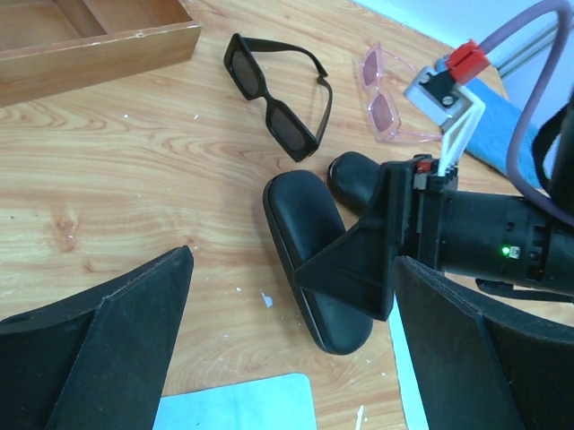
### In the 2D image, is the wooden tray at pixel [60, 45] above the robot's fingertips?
Yes.

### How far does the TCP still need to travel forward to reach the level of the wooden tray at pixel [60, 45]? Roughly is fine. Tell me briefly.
Still 176 mm.

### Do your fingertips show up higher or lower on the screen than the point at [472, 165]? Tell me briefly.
The fingertips are lower in the photo.

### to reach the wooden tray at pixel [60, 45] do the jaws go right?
no

